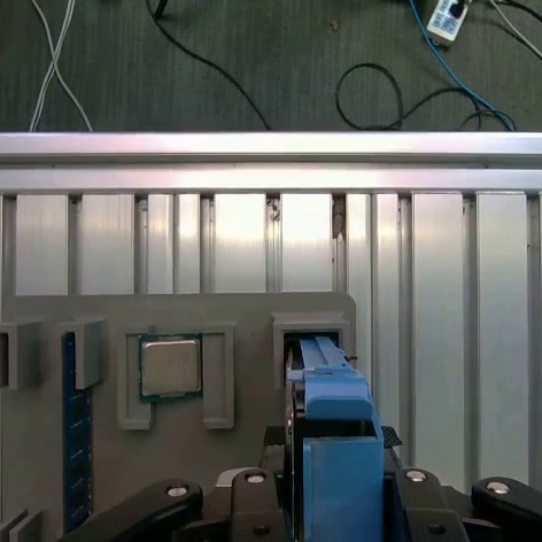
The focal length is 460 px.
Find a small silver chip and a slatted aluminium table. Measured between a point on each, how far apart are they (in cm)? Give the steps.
Small silver chip: pixel (169, 365), depth ≈ 25.6 cm
Slatted aluminium table: pixel (506, 337), depth ≈ 27.8 cm
Gap in the image plane ≈ 20.1 cm
Depth gap = 27.8 - 25.6 = 2.2 cm
Straight-line distance = √(gap in the image plane² + depth gap²) = √(20.1² + 2.2²) = 20.2 cm
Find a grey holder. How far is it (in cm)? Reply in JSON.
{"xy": [36, 485], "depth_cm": 26.3}
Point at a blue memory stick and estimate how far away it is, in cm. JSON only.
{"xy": [75, 439], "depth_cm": 24.6}
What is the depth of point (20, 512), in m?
0.261
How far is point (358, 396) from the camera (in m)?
0.127
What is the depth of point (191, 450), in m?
0.263
